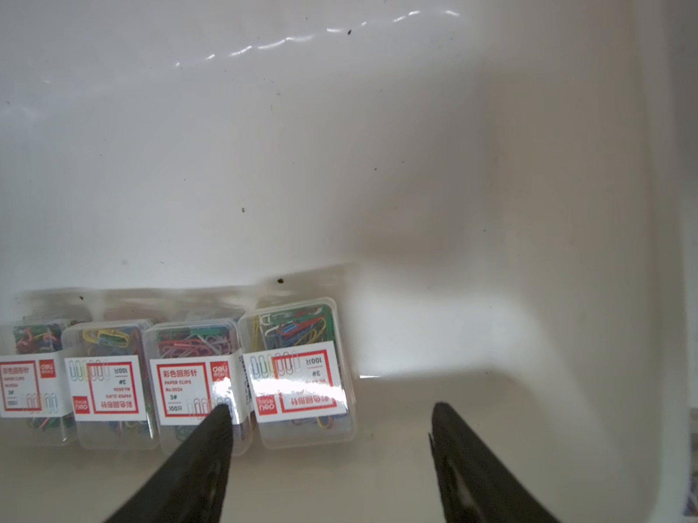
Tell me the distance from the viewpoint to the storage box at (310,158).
6.4 inches
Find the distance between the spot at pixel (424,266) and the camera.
6.5 inches
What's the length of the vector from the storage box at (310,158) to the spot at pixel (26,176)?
7.4 inches
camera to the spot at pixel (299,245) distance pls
6.6 inches
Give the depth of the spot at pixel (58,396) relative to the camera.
6.3 inches
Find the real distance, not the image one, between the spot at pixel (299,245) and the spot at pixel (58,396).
6.5 inches
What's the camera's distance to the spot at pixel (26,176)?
6.9 inches
